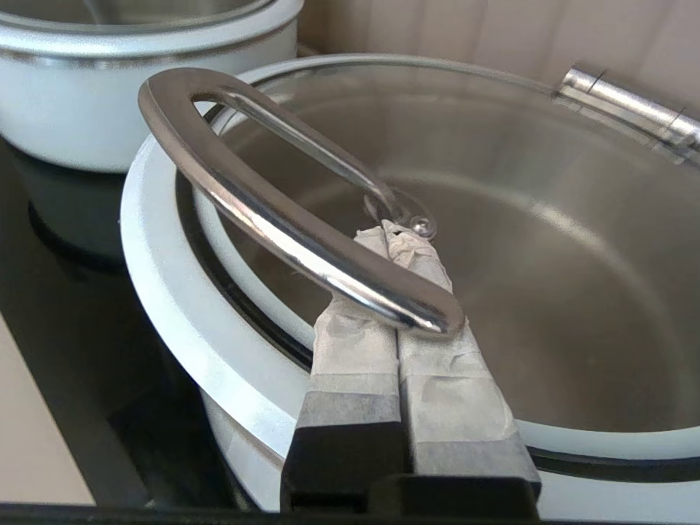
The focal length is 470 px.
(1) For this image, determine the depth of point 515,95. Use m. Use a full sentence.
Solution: Looking through the camera, point 515,95 is about 0.365 metres away.
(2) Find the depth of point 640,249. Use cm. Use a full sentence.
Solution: The distance between the lens and point 640,249 is 30.7 centimetres.
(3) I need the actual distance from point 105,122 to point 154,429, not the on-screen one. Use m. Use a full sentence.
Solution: A straight line from point 105,122 to point 154,429 would be 0.265 metres long.
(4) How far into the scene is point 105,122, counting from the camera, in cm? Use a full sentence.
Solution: In this image, the depth of point 105,122 is roughly 39.0 centimetres.
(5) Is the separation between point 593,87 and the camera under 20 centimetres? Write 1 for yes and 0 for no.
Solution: 0
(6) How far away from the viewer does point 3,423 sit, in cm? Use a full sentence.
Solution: Point 3,423 lies at roughly 25.5 centimetres from the camera.
